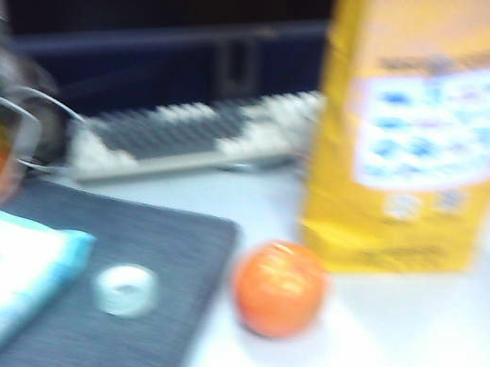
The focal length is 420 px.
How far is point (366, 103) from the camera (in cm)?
30.5
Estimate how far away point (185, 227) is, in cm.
44.8
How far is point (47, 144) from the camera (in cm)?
57.7
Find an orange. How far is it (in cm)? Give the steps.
Position in the image: (281, 281)
Edges: (241, 315), (319, 262)
Span in pixels = √((319 - 241)² + (315 - 262)²) = 94 px
True span ≈ 7.3 cm
Depth = focal length × true span / span in pixels = 420 × 7.3 / 94 = 32.6 cm
